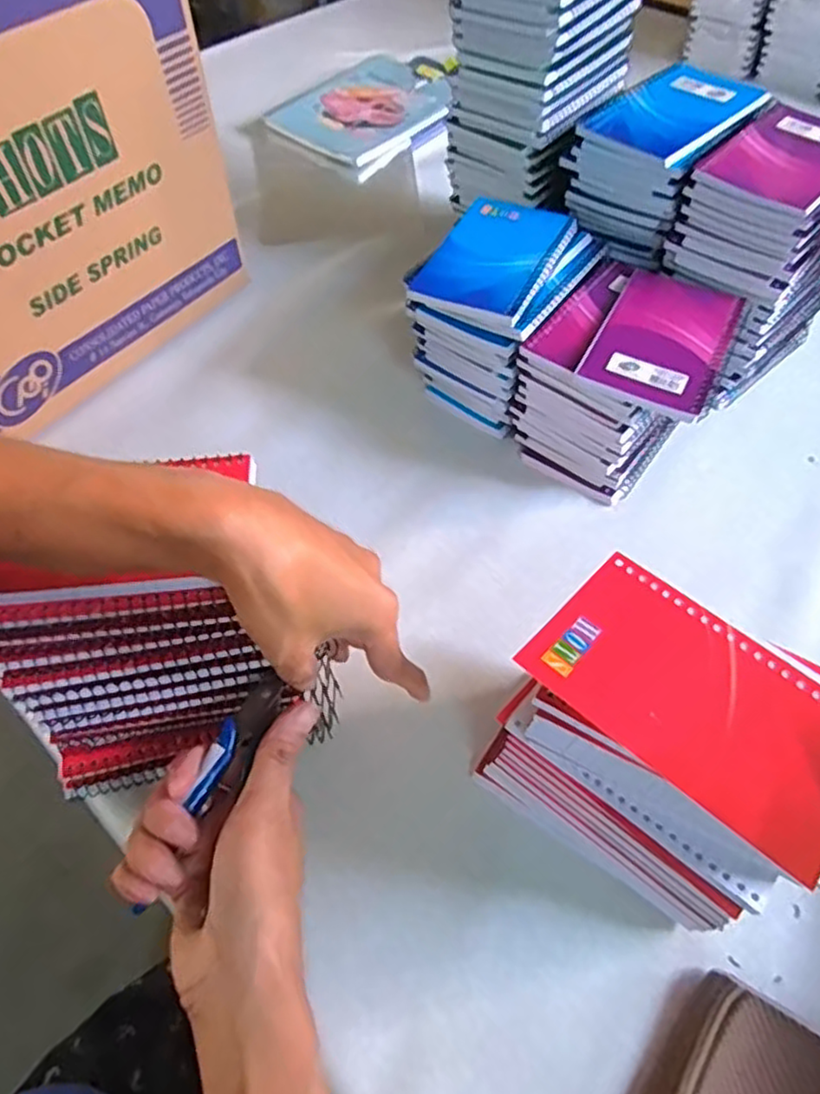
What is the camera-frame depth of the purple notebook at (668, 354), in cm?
46.8
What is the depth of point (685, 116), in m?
0.51
